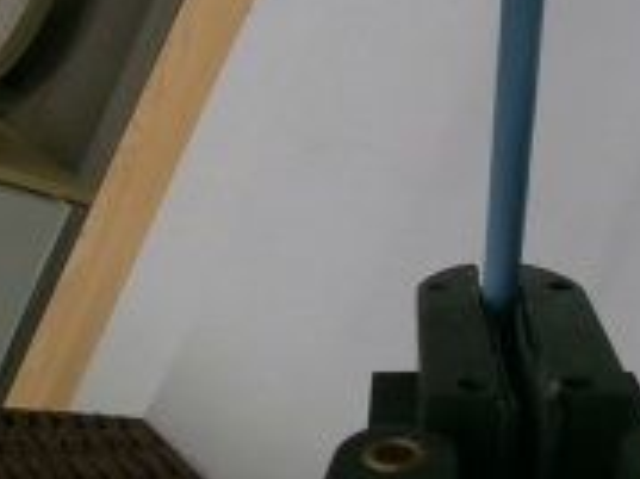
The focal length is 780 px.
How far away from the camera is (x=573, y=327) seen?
8.9cm

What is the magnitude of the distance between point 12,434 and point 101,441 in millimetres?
40

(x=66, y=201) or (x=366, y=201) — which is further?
(x=66, y=201)

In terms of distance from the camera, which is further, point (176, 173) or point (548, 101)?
point (176, 173)

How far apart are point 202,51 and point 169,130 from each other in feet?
0.17

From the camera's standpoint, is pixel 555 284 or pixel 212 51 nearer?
pixel 555 284

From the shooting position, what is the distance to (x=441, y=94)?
33.8cm

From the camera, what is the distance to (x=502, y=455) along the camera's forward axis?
3.06 inches

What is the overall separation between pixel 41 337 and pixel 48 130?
1283 mm

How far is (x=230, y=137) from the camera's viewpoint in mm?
426

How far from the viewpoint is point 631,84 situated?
280 millimetres

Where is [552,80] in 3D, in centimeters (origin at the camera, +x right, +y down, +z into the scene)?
(9.2, -6.3, 30.2)

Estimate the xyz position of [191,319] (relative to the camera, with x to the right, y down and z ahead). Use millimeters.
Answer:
(-66, 43, 417)

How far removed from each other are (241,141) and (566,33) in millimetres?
183

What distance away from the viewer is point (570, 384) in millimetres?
78

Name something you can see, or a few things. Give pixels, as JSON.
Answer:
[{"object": "blue wire", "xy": [520, 73]}]

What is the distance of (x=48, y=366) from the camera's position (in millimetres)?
522

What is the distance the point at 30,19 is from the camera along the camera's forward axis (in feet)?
5.62
